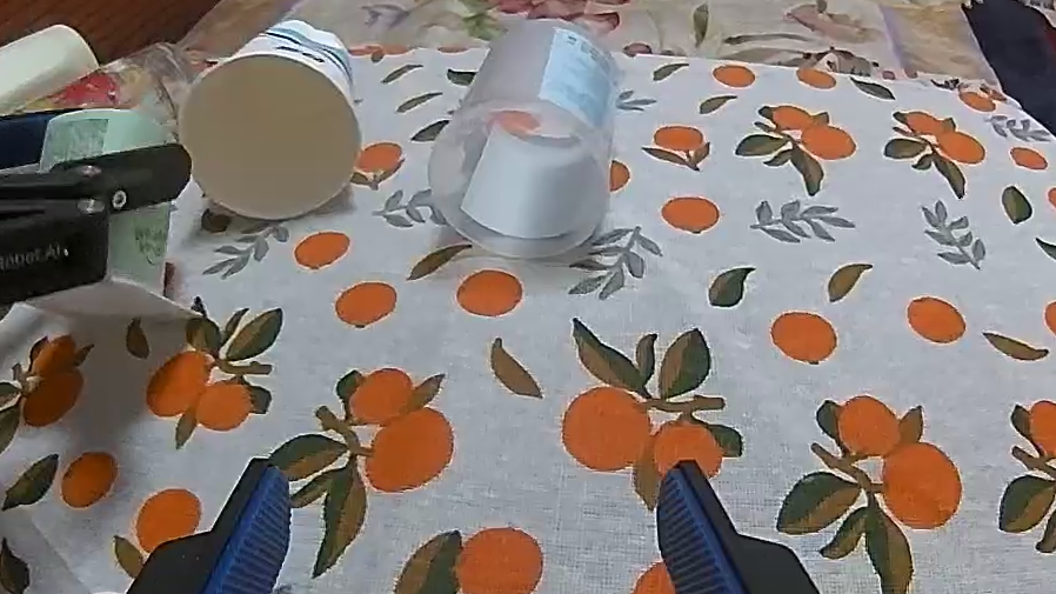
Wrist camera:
**What's the actual width across the frosted plastic cup near column 520, row 161?**
Looks like 2.1 in.

**The paper cup near column 272, row 125 from the frosted plastic cup near column 520, row 161, distance?**
Looks like 3.7 in.

**Depth of the frosted plastic cup near column 520, row 161 from the viewer?**
Maybe 10.0 in.

